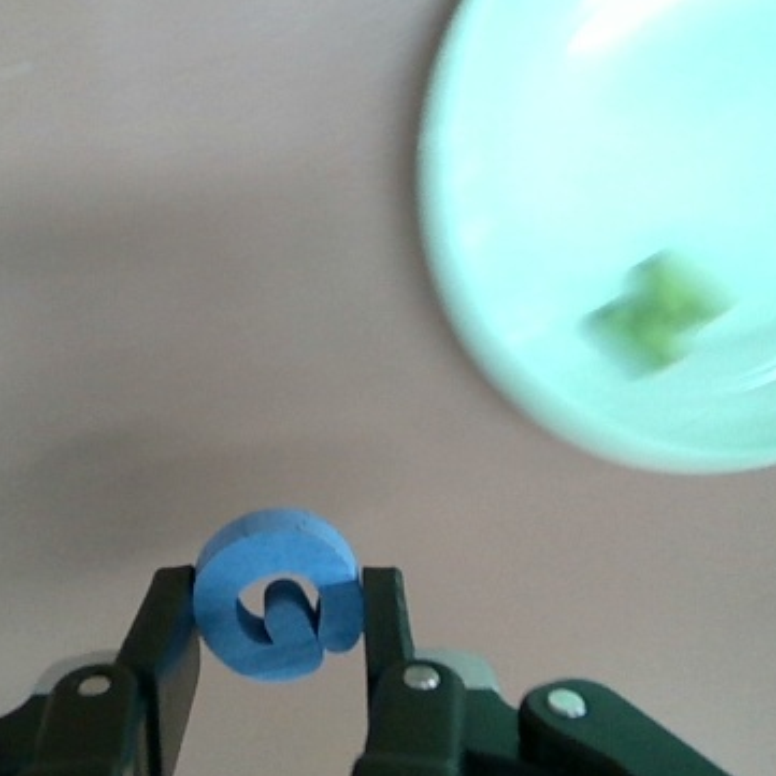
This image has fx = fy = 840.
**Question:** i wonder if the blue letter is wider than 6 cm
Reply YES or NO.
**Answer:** NO

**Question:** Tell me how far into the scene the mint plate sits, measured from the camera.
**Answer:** Roughly 25.9 cm from the viewpoint.

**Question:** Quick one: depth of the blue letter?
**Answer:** 14.9 cm.

